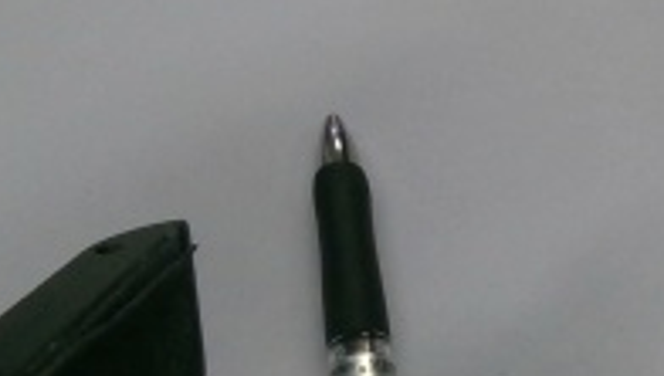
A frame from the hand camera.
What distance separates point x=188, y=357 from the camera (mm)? Maybe 90 mm.
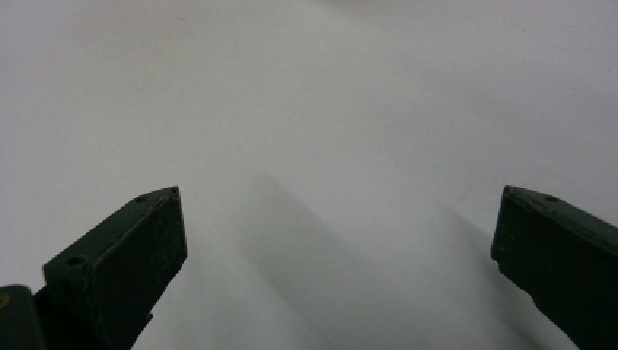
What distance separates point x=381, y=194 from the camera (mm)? Maybe 119 mm.
